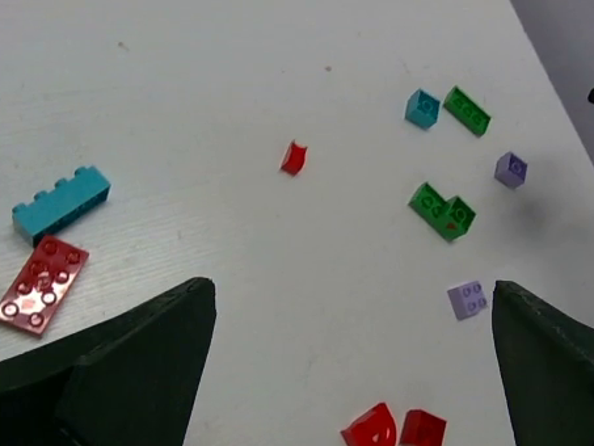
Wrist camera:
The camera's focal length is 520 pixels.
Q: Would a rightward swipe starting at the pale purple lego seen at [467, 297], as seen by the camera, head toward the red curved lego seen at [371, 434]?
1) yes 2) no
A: 2
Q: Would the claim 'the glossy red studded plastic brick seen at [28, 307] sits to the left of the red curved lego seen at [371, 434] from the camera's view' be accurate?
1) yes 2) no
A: 1
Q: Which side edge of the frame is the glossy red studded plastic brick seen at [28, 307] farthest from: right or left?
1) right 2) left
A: 1
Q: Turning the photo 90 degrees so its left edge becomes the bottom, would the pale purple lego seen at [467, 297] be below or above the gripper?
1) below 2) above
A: 2
